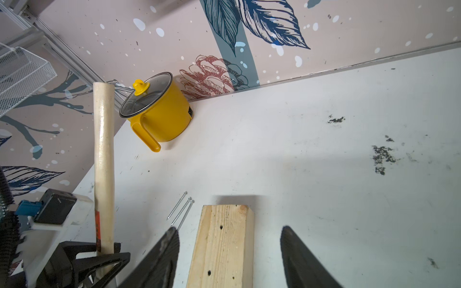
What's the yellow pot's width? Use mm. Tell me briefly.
The yellow pot: about 157 mm.

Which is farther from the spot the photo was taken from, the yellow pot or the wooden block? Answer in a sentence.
The yellow pot is deeper.

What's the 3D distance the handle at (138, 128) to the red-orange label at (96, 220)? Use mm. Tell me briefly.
Looks like 206 mm.

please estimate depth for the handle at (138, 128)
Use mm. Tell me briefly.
389 mm from the camera.

